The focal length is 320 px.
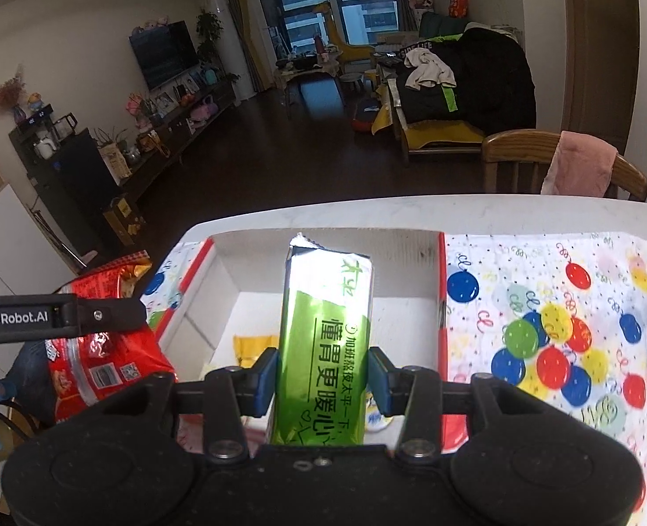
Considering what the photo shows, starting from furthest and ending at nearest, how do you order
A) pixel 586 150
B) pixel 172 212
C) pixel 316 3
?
1. pixel 316 3
2. pixel 172 212
3. pixel 586 150

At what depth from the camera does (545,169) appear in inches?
25.76

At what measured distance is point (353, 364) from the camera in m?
0.133

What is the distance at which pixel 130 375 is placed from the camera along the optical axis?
6.31 inches

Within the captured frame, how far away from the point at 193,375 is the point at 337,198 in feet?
5.347

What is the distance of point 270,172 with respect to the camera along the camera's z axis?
231.6 cm

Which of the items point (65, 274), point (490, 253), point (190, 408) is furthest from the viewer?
point (65, 274)

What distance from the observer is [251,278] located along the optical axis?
1.439 feet

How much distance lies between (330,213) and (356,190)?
1409 millimetres

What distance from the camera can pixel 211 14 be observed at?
3233mm

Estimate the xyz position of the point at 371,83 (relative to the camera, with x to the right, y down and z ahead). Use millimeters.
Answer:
(584, -2190, 3536)

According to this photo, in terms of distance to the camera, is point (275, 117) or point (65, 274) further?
point (275, 117)

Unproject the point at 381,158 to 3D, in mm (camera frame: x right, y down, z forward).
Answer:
(386, -702, 2112)

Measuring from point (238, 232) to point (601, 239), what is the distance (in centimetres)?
52.5

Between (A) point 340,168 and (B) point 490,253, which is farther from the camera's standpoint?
(A) point 340,168

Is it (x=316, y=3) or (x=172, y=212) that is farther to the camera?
(x=316, y=3)

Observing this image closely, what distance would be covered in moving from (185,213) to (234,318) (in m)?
2.003

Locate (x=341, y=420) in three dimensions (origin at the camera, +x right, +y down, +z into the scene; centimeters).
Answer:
(0.7, 6.5, 12.5)

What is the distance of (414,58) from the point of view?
5.108 feet

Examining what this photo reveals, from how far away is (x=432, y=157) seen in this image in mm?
1946

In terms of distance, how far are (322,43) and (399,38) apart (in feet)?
3.326

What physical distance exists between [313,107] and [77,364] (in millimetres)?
3514

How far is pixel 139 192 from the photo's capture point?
2.299 m
